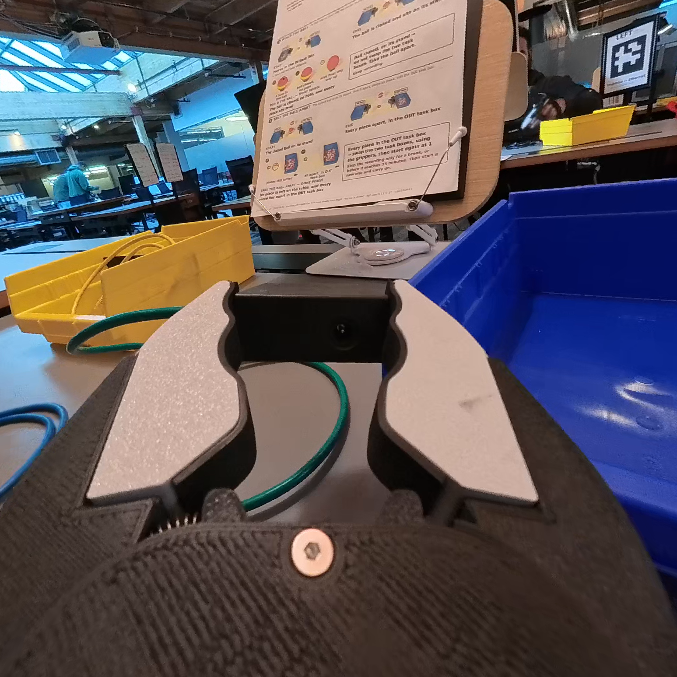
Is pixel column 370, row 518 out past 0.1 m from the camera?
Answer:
Yes
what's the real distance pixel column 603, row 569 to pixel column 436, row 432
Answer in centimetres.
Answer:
3 cm
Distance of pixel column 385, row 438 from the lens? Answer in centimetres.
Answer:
7 cm
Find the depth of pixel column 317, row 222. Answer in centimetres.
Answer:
44 cm
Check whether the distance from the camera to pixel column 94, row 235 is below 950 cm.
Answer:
Yes
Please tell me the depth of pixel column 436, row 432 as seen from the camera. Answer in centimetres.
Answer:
8 cm
